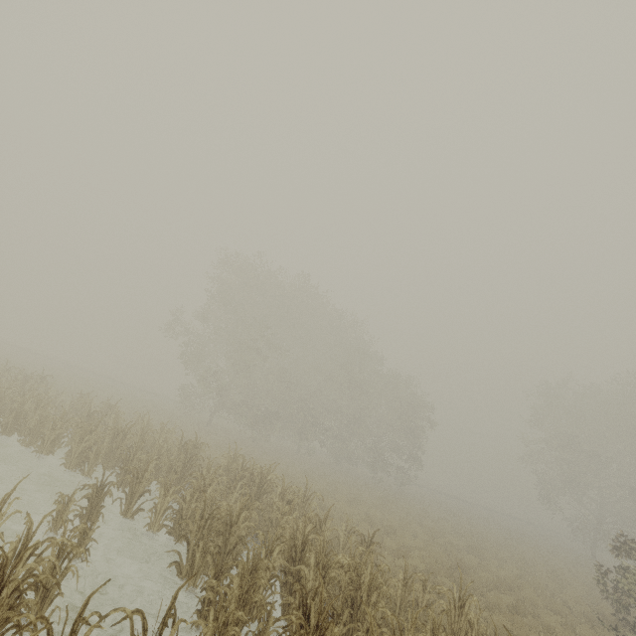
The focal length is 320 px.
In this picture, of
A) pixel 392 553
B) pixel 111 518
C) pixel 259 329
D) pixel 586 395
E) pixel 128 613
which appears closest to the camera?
pixel 128 613

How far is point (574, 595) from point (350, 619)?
51.0 ft

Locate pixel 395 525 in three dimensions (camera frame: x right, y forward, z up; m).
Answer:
(3.88, 16.03, -10.45)

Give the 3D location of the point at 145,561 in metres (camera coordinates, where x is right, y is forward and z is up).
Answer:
(-4.07, 7.51, -5.76)

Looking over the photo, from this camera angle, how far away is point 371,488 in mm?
25906

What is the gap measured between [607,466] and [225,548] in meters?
34.4

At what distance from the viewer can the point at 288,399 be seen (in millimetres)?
31016

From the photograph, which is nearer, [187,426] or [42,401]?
[42,401]

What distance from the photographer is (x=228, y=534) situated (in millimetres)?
7504

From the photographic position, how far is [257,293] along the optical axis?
29.2 metres

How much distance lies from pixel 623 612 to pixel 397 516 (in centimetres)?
1001

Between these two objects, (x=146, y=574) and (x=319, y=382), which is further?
(x=319, y=382)

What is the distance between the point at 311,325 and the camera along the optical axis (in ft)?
111

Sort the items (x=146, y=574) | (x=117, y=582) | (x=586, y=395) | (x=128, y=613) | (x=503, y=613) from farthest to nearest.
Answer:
(x=586, y=395), (x=503, y=613), (x=146, y=574), (x=117, y=582), (x=128, y=613)

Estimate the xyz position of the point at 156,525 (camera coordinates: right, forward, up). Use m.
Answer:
(-4.25, 8.38, -5.46)

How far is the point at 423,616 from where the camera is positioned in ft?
25.6

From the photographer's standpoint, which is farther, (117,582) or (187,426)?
(187,426)

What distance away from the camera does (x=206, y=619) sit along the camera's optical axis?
5656 millimetres

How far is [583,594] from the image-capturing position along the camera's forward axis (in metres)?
16.4

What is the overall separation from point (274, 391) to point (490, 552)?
19494 mm

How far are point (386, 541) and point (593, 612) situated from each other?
763 cm
